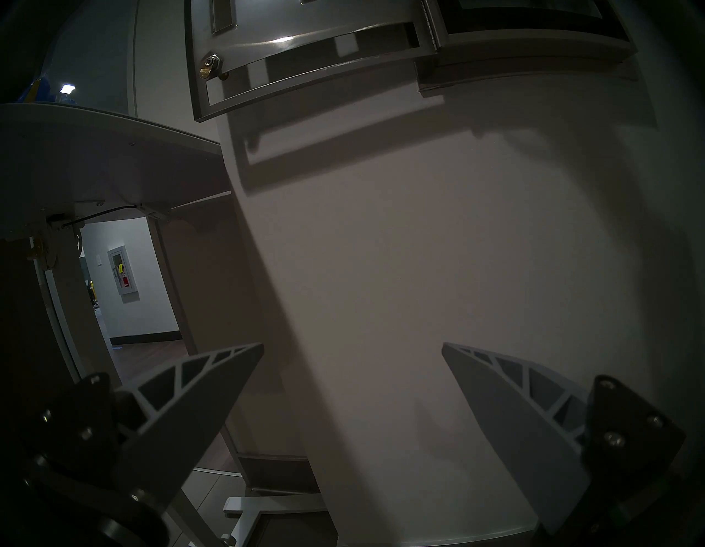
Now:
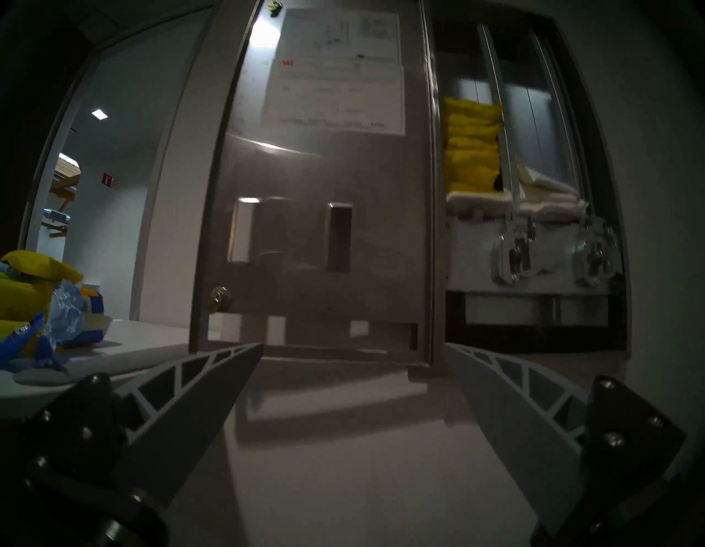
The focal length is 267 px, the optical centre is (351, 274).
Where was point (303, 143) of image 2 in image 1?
out of view
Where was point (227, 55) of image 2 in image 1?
out of view
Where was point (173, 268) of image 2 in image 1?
hidden
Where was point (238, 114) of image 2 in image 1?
out of view
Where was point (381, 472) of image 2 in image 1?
[416, 208]
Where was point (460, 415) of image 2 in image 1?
[488, 122]
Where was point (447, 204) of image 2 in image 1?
out of view
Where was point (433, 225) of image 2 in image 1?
out of view
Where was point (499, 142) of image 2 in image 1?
out of view
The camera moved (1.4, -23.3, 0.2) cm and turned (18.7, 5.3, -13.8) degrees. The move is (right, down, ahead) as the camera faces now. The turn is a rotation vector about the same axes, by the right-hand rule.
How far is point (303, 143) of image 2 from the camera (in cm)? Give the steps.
Same point in image 1: out of view, so can't triangulate
Estimated depth ≈ 36.3 cm
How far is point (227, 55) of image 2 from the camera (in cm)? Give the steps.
Same point in image 1: out of view, so can't triangulate
Estimated depth ≈ 79.8 cm
